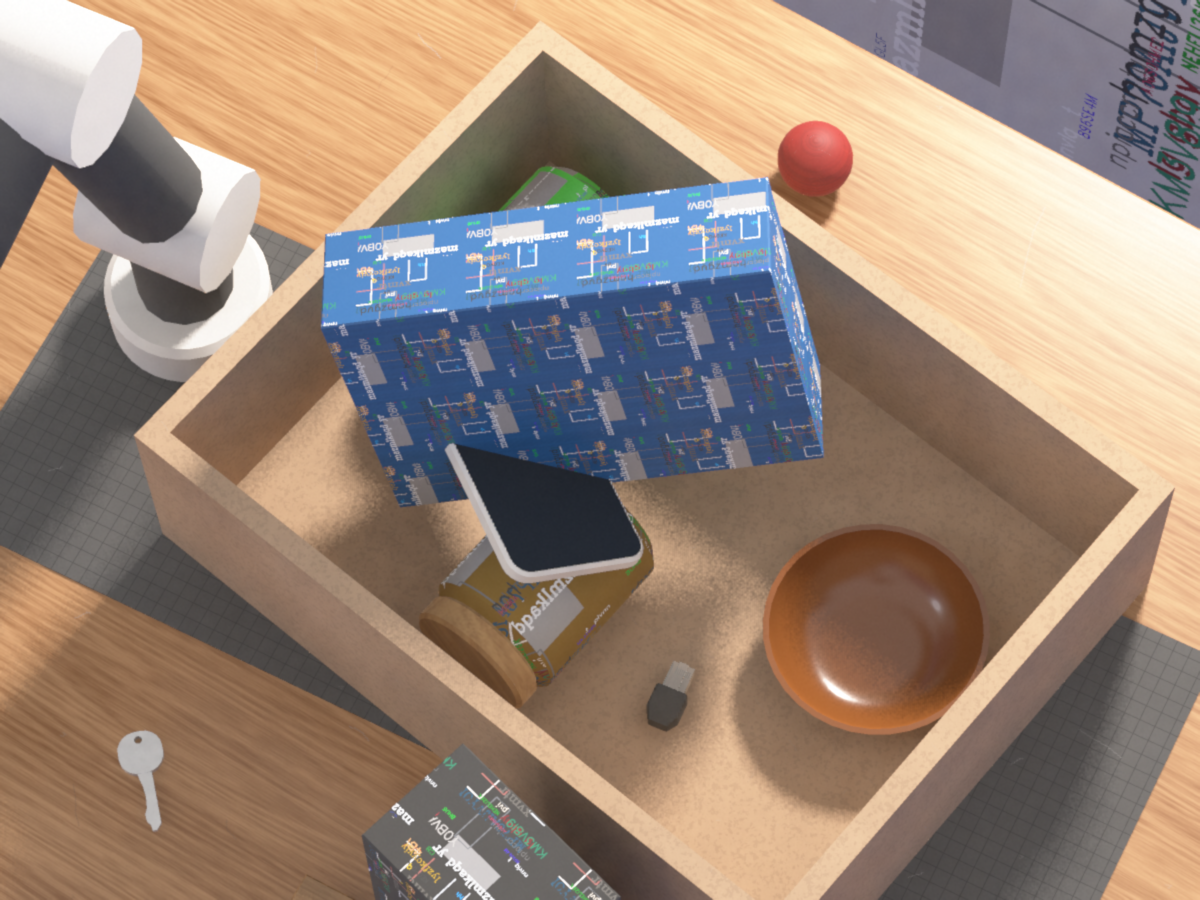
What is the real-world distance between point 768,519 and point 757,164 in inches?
8.12

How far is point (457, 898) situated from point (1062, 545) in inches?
16.05

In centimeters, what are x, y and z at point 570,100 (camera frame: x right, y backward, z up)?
(-1.5, -208.0, 17.8)

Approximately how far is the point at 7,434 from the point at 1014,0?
2.379 ft

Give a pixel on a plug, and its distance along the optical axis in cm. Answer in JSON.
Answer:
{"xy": [670, 697], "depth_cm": 202.2}

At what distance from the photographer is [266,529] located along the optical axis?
76.78 inches

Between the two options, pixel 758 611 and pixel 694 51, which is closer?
pixel 758 611

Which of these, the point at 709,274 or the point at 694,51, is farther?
the point at 694,51

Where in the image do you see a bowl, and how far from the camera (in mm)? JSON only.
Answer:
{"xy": [875, 629], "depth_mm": 2045}

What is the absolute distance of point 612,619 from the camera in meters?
2.05

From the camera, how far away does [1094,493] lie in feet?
6.53

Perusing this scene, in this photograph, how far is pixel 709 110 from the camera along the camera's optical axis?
7.145 feet

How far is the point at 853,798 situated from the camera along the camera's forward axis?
201.3cm

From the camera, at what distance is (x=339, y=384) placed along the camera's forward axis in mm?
2111

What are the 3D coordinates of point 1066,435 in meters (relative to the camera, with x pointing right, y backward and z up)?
(0.224, -1.963, 0.007)

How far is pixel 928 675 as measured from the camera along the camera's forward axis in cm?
203.4

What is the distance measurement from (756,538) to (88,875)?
37.4cm

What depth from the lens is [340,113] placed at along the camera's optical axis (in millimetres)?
2181

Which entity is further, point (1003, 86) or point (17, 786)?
point (1003, 86)
